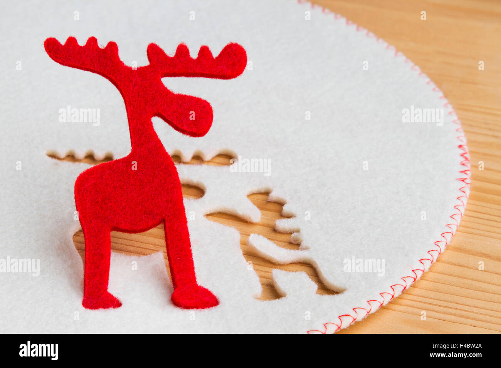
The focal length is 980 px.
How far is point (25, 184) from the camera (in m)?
0.50
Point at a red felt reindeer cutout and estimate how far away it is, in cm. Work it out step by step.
Pixel: (147, 161)
Edge pixels: (118, 305), (153, 45)
Size in the image = sqrt((153 - 118)**2 + (305 - 45)**2) = 262 px
Physical size ~ 11.6 cm
Depth = focal length * physical size / size in the image = 980 * 11.6 / 262 = 43.4 cm
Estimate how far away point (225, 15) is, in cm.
63.3
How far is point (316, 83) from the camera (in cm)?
58.4
